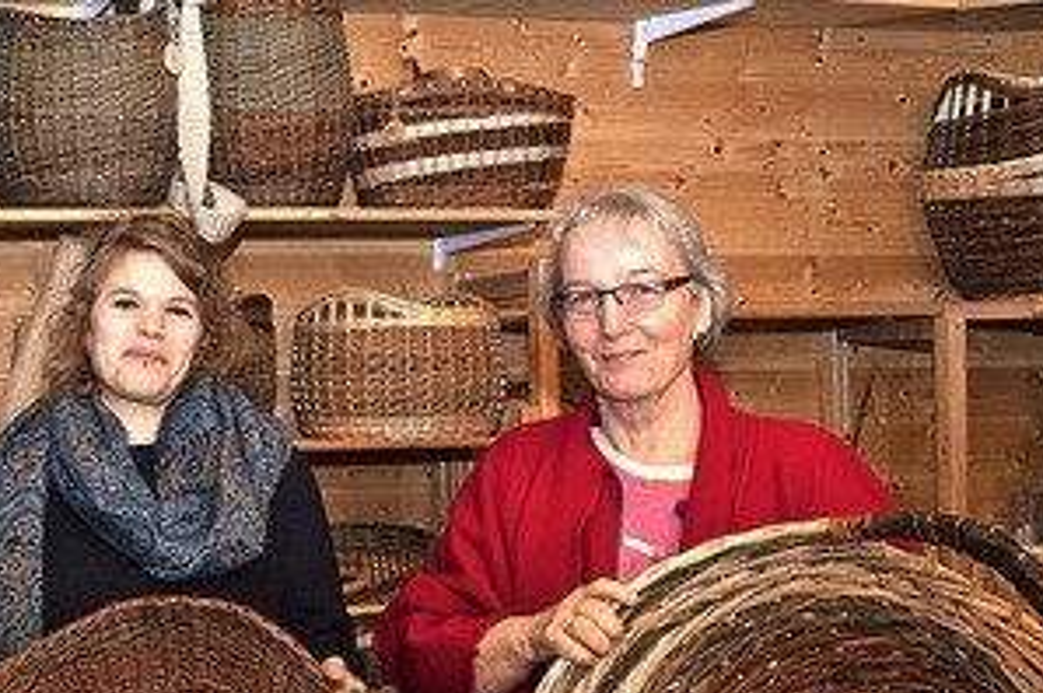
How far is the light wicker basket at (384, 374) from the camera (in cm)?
348.0
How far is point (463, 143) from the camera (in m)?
3.502
